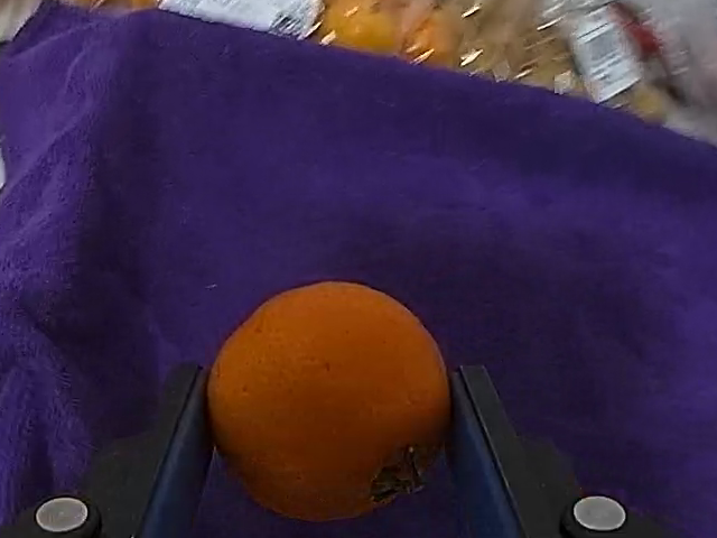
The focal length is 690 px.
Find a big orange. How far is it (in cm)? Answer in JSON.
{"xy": [329, 398], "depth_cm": 10.2}
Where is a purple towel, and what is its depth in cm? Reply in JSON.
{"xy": [672, 307], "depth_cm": 23.7}
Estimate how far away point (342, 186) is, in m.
0.225
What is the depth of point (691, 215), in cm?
26.5
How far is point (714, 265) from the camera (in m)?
0.258
